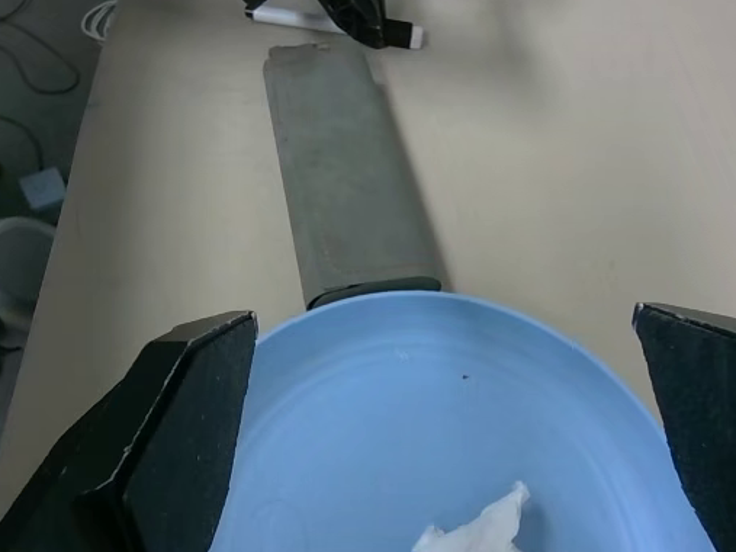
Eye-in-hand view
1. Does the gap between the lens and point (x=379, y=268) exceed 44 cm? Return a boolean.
False
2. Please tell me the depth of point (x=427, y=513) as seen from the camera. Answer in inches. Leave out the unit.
7.7
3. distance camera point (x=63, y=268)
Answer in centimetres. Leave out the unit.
25.0
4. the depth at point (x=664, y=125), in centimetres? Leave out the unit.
31.1
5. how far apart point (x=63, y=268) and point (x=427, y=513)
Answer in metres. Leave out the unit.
0.182
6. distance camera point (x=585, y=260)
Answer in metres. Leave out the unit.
0.262
